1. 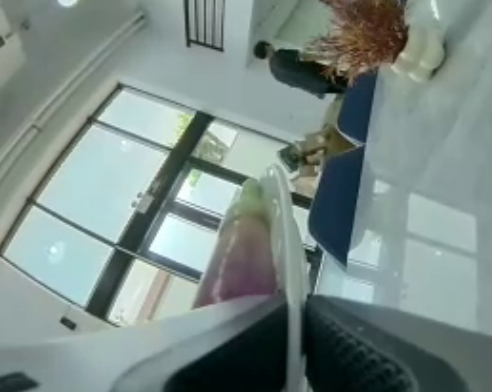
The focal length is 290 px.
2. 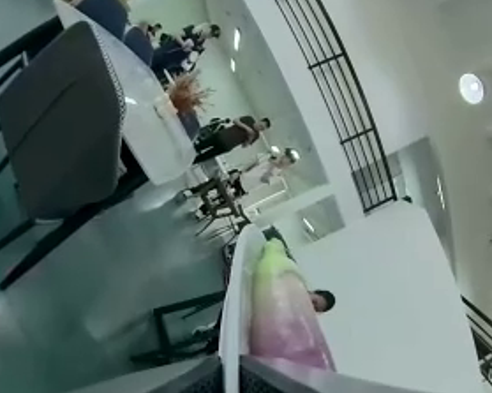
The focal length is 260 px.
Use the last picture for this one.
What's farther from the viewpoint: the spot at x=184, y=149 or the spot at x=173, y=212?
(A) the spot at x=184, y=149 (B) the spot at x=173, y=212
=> B
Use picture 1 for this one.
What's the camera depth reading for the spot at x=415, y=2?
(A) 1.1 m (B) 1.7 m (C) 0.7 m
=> C
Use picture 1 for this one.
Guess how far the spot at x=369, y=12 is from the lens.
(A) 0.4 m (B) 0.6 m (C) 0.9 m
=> A
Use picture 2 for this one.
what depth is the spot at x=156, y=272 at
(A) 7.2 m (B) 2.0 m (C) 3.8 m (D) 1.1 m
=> B
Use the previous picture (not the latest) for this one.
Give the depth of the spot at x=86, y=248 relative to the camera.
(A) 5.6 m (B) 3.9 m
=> B
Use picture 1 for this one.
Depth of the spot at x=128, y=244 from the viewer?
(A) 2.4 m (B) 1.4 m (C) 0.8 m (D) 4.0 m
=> D
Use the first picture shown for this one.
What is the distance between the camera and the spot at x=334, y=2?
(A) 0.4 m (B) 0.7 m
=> A
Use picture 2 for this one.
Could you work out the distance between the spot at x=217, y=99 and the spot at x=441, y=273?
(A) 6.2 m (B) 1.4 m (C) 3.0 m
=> A
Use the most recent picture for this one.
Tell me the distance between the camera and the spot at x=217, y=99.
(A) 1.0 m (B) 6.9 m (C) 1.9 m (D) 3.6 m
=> B
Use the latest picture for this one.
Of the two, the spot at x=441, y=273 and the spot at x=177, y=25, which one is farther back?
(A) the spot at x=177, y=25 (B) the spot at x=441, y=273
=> A
